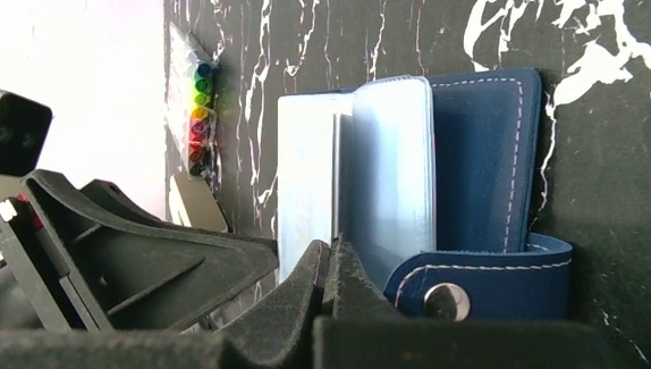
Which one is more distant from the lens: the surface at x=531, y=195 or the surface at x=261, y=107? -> The surface at x=261, y=107
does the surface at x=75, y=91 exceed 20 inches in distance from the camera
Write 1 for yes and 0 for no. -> 1
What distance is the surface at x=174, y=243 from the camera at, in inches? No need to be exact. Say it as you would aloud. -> Nine inches
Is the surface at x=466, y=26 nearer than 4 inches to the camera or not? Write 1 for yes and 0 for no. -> 0
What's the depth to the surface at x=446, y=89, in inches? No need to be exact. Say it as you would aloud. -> Five inches
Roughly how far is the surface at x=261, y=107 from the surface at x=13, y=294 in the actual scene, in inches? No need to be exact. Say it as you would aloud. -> Six inches
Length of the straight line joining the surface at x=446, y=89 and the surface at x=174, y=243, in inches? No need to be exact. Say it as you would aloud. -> Six inches
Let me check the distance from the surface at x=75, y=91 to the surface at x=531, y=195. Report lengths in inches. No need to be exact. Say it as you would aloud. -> Twenty-five inches
